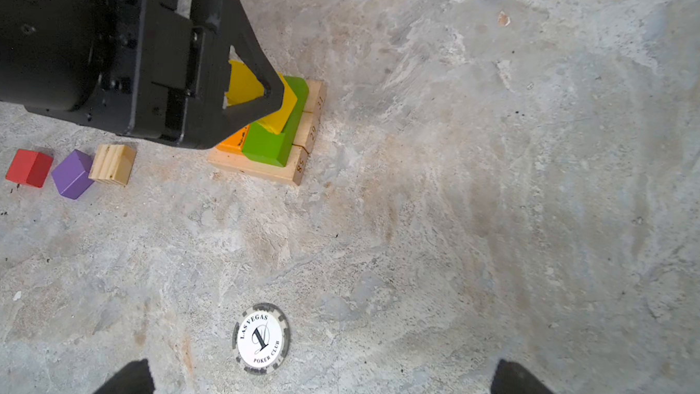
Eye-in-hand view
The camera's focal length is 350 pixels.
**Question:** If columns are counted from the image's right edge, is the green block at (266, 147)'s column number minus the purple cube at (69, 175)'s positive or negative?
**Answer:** negative

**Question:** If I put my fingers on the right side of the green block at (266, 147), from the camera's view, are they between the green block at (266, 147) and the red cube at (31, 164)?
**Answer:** no

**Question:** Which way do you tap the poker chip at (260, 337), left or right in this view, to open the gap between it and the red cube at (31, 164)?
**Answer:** right

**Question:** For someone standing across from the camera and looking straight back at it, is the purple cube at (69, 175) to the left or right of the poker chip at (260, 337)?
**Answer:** right

